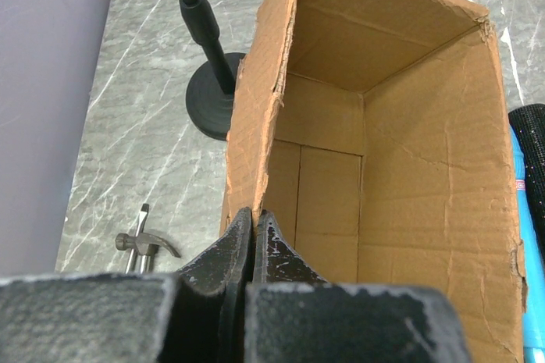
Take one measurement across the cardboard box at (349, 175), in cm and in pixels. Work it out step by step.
Real span: about 16.7 cm
Endpoints: (227, 175), (513, 175)
Span in the image = 513 - 227 = 286 px
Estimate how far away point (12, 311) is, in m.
0.032
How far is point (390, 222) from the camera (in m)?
0.276
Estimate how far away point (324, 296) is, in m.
0.033
